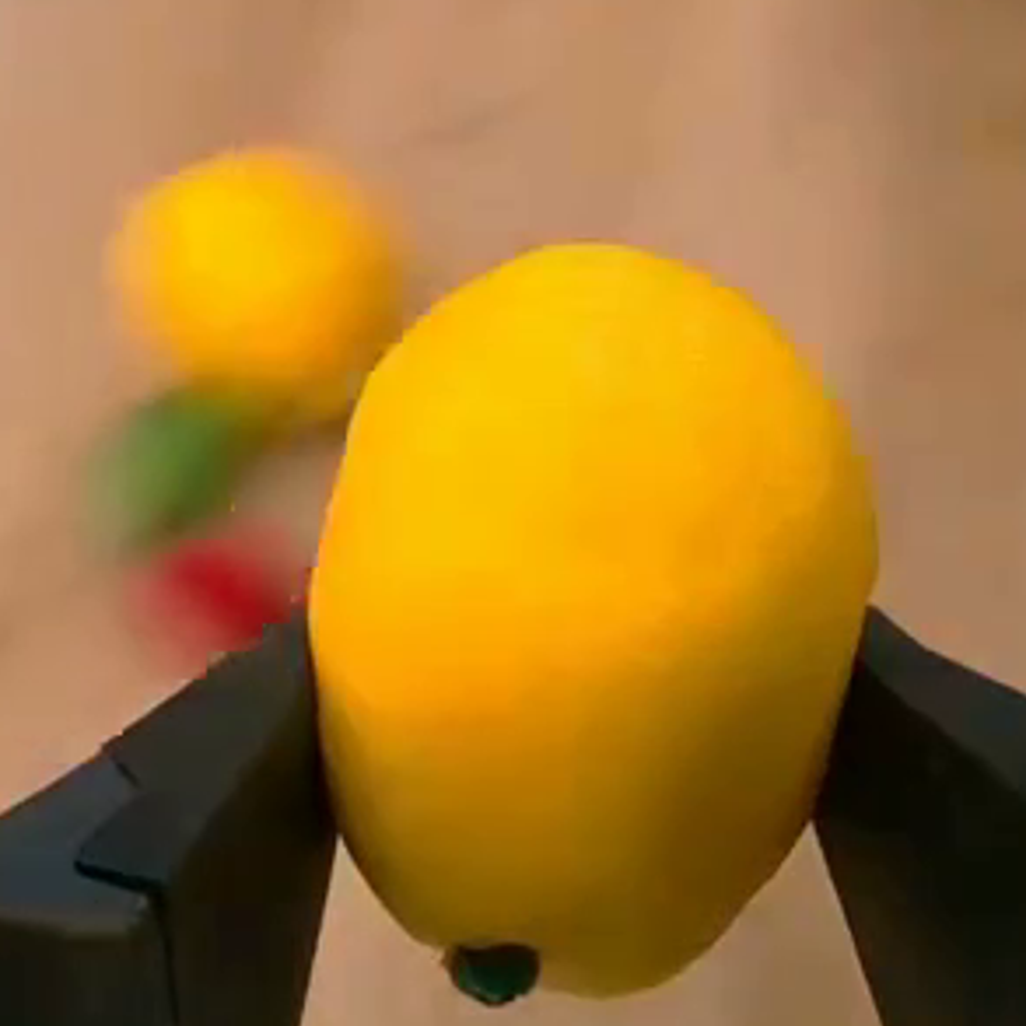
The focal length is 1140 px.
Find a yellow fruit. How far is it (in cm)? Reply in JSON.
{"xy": [593, 576], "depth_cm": 7.5}
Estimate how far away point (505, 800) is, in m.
0.08
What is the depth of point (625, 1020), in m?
0.22
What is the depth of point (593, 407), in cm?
7.9
